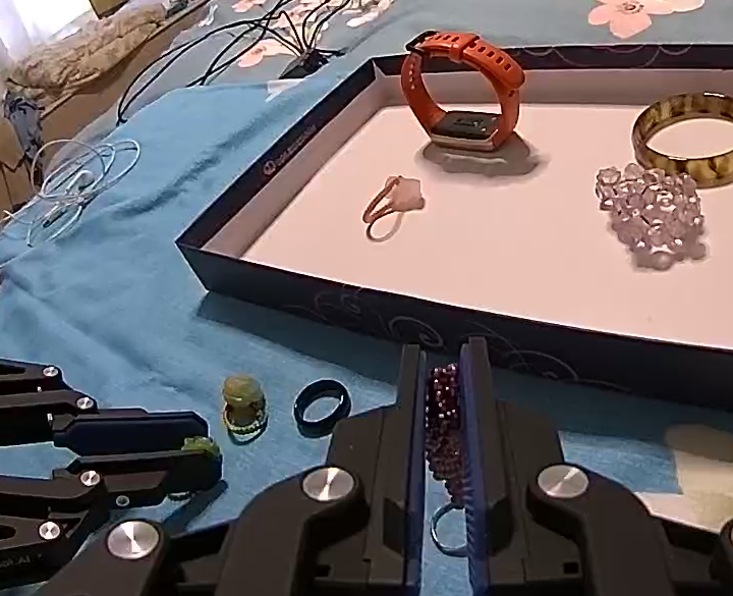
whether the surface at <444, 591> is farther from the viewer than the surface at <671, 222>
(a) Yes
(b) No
b
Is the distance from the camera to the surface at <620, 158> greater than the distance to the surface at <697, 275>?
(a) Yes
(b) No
a
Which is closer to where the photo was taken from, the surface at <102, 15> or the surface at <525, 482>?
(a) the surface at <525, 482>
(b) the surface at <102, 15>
a
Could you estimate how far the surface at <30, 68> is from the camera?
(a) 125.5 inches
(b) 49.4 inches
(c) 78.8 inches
c
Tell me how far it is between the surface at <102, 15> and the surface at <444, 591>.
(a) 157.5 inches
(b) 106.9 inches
b
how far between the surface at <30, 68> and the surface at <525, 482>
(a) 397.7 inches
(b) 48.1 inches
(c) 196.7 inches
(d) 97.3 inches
d
